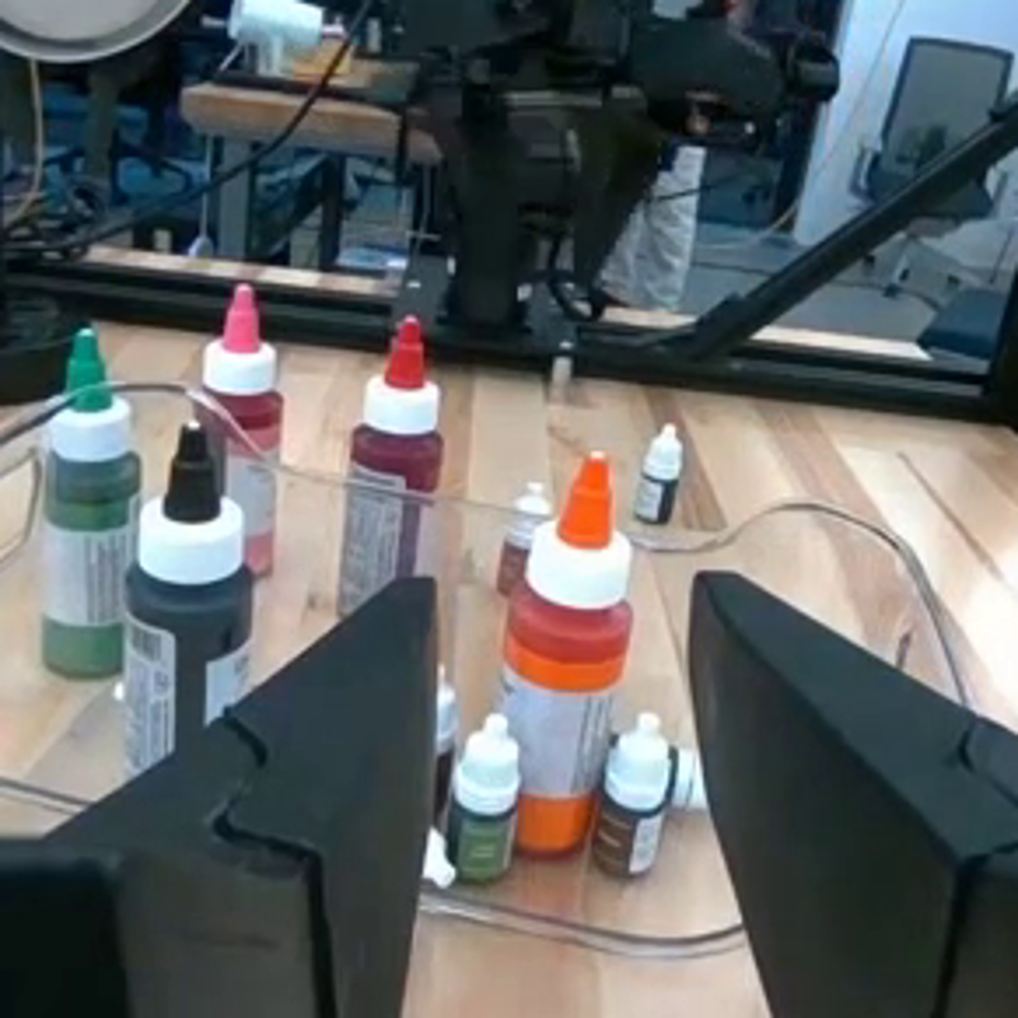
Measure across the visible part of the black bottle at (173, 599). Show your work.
Physical size ≈ 2.8 cm
Opposite edges: (126, 598), (249, 603)
Apparent size = √((249 − 126)² + (603 − 598)²) = 123 px
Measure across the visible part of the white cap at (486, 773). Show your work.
Physical size ≈ 2.5 cm
Opposite edges: (486, 722), (486, 813)
Apparent size = 813 − 722 = 91 px
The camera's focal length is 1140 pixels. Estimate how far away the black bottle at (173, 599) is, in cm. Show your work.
Distance = focal length × physical size ÷ apparent size = 1140 × 2.8 ÷ 123 = 26.0 cm
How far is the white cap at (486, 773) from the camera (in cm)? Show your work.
Distance = focal length × physical size ÷ apparent size = 1140 × 2.5 ÷ 91 = 31.3 cm
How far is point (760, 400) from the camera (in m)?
0.78
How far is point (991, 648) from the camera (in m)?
0.49
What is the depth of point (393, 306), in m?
0.81
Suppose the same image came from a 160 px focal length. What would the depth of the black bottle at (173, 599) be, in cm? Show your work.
Distance = focal length × physical size ÷ apparent size = 160 × 2.8 ÷ 123 = 3.6 cm
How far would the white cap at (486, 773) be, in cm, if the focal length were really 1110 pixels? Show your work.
Distance = focal length × physical size ÷ apparent size = 1110 × 2.5 ÷ 91 = 30.5 cm
